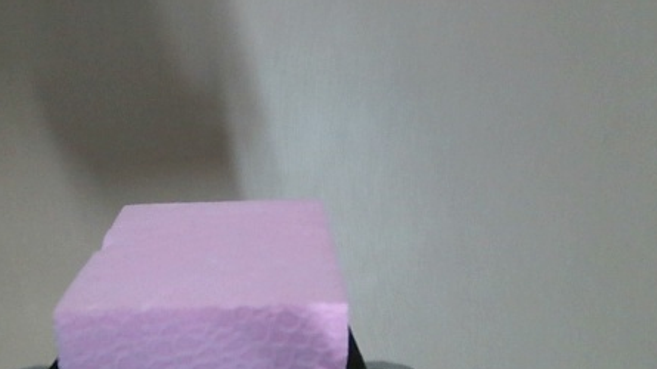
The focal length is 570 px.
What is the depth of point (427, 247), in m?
0.281
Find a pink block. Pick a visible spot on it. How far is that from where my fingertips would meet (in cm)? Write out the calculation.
Where the fingertips would meet: pixel (218, 326), depth ≈ 16.4 cm
Pink block: pixel (201, 329), depth ≈ 11.3 cm
Forward = object depth - fingertip depth = 11.3 - 16.4 = -5.1 cm
Right of the fingertips ≈ 0.0 cm
Down from the fingertips ≈ -1.8 cm
Distance = √(forward² + right² + down²) = √((-5.1)² + 0.0² + (-1.8)²) = 5.4 cm
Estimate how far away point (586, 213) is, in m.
0.286
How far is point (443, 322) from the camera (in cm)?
28.8
